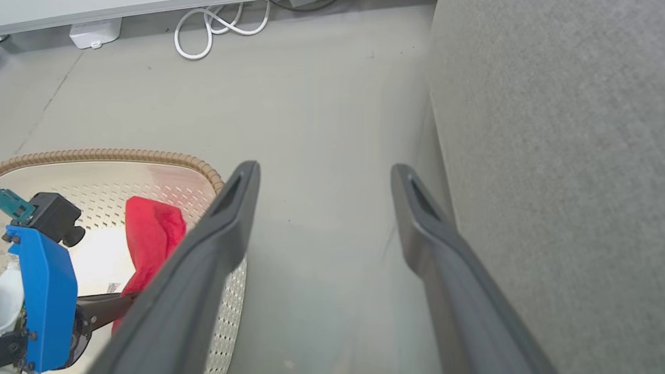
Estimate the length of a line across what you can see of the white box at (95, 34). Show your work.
Actual size ≈ 9.7 cm
Endpoints: (71, 38), (119, 31)
Size in the image = √((119 − 71)² + (38 − 31)²) = 49 px
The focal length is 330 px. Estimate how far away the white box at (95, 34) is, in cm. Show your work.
Distance from the camera = focal length × actual size ÷ size in the image = 330 × 9.7 ÷ 49 = 65.3 cm
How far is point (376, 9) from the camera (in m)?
0.667
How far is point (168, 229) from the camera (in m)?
0.353
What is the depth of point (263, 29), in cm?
66.8
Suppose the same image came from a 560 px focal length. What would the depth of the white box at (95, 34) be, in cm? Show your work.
Distance from the camera = focal length × actual size ÷ size in the image = 560 × 9.7 ÷ 49 = 110.9 cm
